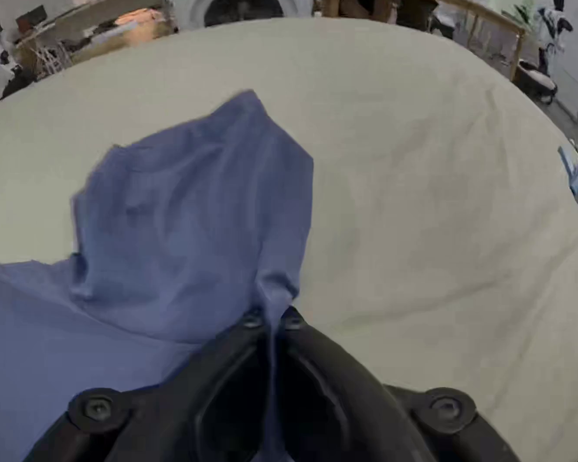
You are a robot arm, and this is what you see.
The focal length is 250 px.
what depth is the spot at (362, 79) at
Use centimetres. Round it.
28
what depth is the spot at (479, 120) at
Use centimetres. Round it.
25
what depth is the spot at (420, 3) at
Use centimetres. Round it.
115
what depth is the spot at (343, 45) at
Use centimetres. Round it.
36
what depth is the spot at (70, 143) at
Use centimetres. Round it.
21
